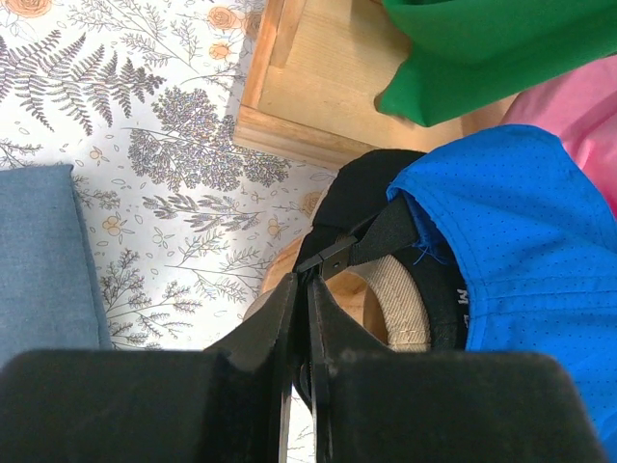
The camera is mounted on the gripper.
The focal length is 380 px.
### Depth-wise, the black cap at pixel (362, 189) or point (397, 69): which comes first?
The nearer one is the black cap at pixel (362, 189).

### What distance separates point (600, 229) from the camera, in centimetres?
Somewhere near 15.2 cm.

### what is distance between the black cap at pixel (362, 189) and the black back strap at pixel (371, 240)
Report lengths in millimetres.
Somewhere around 27 mm.

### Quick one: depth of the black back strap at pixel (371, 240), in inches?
Approximately 5.6 in.

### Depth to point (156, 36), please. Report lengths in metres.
The depth is 0.367 m.

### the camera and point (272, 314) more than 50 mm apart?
Yes.

